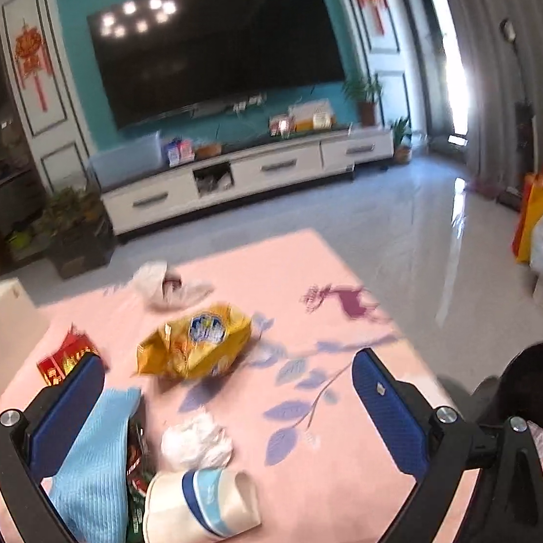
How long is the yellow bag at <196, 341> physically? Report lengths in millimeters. 139 mm
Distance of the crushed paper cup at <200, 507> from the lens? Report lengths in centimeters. 17.5 cm
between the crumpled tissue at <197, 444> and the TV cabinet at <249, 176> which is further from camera The TV cabinet
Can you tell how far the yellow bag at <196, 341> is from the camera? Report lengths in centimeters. 31.7 cm
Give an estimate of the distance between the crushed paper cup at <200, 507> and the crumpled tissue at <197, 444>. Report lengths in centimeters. 6.4 cm
